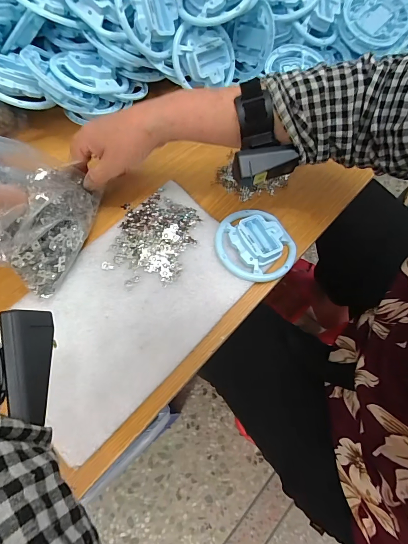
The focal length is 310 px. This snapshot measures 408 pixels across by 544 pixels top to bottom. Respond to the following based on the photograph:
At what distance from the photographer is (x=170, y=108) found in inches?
12.67

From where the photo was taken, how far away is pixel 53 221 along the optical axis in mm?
335

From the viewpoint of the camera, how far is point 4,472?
0.122 meters

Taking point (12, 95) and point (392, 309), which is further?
point (12, 95)

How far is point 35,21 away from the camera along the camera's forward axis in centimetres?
43.1

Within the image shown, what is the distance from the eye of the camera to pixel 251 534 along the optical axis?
0.918 metres

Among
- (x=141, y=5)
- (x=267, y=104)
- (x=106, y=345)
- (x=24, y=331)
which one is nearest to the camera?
(x=24, y=331)

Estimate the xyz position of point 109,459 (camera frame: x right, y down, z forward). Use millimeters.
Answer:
(-95, 189, 315)

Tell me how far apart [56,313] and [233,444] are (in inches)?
33.70

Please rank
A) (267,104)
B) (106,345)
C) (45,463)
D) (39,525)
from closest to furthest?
(39,525)
(45,463)
(267,104)
(106,345)

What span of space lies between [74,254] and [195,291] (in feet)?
0.501

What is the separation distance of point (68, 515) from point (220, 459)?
984mm

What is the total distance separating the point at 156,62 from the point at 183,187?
0.179 meters

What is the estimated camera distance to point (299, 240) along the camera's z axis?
0.417m

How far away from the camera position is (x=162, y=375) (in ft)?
1.110

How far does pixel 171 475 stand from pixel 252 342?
2.419 feet

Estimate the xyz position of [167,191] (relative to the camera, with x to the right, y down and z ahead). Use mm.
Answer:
(-52, -114, 441)

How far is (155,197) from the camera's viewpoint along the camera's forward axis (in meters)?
0.434

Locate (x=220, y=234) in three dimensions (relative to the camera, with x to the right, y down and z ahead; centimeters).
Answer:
(2.1, -4.9, 40.3)

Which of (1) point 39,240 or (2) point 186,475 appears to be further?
(2) point 186,475

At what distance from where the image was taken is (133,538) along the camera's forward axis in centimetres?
90.3

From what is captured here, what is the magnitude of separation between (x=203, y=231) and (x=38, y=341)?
10.41 inches

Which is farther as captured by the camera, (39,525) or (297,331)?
(297,331)
